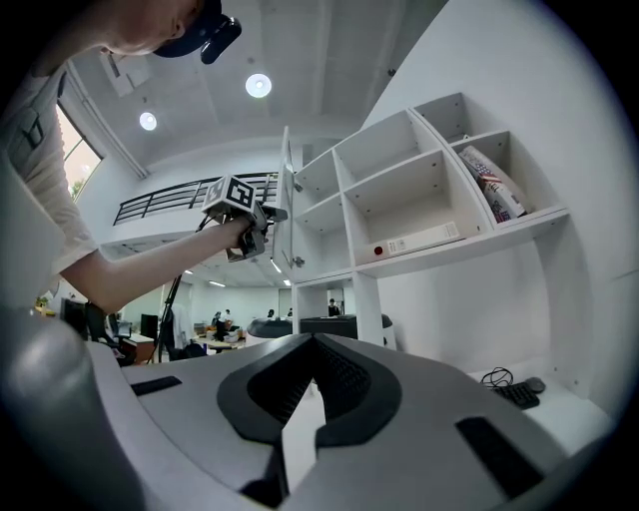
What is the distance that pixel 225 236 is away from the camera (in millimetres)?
281

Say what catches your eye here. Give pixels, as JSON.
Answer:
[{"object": "door", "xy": [284, 199]}]

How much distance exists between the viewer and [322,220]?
2.473 feet

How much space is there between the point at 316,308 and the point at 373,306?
267mm

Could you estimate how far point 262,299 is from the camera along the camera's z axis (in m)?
5.996

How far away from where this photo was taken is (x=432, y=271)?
0.892 meters

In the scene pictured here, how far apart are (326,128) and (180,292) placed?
730.6 centimetres

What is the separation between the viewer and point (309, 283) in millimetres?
587

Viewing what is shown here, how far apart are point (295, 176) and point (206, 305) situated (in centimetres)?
663.0

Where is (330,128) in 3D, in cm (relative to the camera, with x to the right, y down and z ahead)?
(39.4, -339.2, 318.2)

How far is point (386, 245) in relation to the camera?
0.420 m

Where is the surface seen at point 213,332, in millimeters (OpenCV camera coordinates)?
(-3788, 2727, 4638)

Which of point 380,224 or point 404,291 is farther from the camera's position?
point 404,291

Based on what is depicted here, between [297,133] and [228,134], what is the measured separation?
6.016ft

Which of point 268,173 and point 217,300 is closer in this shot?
point 268,173

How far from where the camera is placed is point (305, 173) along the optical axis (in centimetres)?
82.4

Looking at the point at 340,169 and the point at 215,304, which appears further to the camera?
the point at 215,304

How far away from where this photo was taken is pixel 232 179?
0.247 metres
